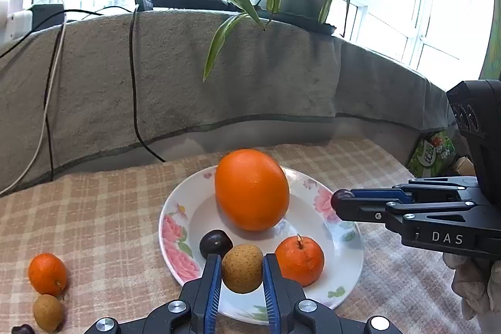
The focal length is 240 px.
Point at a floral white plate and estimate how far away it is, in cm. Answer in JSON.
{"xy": [344, 268], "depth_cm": 18.1}
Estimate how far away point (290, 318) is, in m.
0.07
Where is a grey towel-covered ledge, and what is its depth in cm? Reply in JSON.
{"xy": [208, 89], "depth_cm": 28.9}
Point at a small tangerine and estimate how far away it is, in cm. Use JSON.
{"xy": [300, 261], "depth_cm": 17.0}
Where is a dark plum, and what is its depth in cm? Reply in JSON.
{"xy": [216, 243], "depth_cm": 18.7}
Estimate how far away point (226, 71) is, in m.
0.28
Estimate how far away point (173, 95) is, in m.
0.27
